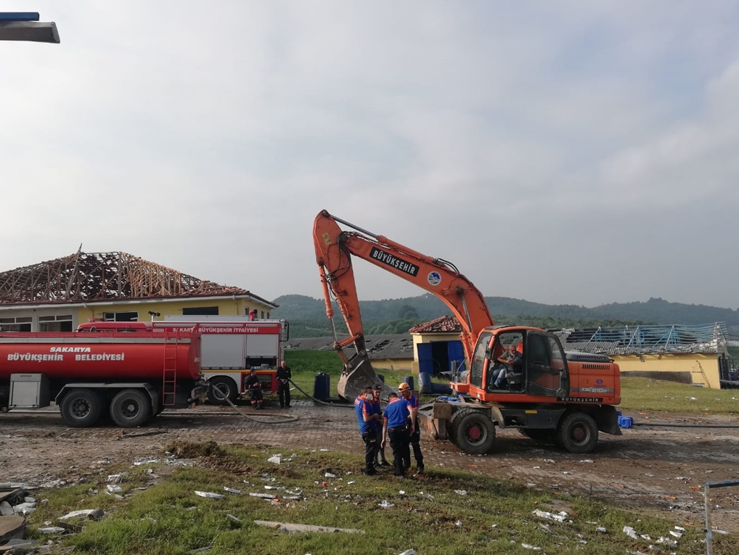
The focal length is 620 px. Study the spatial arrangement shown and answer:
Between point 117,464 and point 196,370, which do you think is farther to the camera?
point 196,370

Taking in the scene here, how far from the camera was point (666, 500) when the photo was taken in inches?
391

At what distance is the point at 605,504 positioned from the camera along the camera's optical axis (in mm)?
9310

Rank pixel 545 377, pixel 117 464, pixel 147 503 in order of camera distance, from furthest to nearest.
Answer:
pixel 545 377 > pixel 117 464 > pixel 147 503

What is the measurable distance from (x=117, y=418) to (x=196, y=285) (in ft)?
48.9

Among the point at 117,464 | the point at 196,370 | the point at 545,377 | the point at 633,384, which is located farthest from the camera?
the point at 633,384

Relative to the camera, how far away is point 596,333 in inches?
1751

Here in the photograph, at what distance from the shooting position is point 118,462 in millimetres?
9864

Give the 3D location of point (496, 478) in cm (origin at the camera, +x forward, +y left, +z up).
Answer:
(1050, -213, -338)

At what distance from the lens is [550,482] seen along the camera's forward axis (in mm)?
10665

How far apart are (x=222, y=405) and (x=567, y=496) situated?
1276 cm

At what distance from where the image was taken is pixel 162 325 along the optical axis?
1952 cm

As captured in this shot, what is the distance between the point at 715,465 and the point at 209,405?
13992 millimetres

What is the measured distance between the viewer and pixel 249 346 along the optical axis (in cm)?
1981

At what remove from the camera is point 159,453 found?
1066 centimetres

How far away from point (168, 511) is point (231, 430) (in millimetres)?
8304

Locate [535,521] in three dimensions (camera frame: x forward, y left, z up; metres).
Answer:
(7.91, -2.09, -3.08)

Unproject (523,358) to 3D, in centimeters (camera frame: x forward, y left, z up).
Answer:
(1311, -323, -170)

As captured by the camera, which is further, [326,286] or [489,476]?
[326,286]

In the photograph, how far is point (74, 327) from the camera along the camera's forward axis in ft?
94.6

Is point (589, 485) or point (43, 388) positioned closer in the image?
point (589, 485)

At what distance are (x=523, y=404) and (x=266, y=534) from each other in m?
8.26

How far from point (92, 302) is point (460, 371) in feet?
65.1
